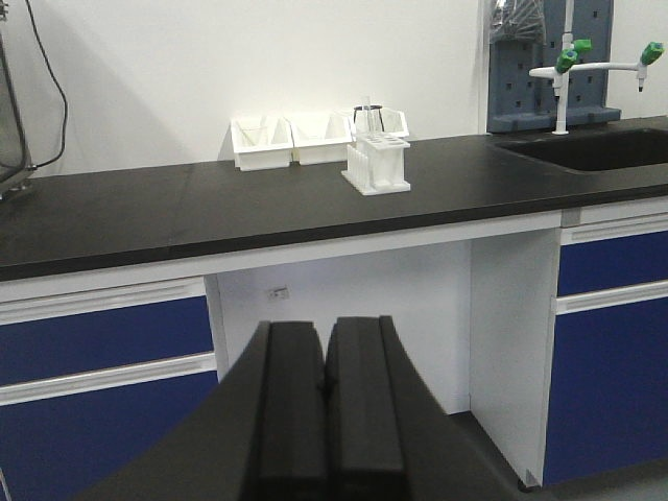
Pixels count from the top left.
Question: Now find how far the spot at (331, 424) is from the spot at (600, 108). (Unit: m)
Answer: 1.84 m

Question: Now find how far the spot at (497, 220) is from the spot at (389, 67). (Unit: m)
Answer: 0.79 m

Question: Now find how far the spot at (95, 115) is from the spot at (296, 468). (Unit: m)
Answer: 1.55 m

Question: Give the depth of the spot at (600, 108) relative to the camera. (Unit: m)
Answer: 1.65 m

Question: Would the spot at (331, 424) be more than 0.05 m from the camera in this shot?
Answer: yes

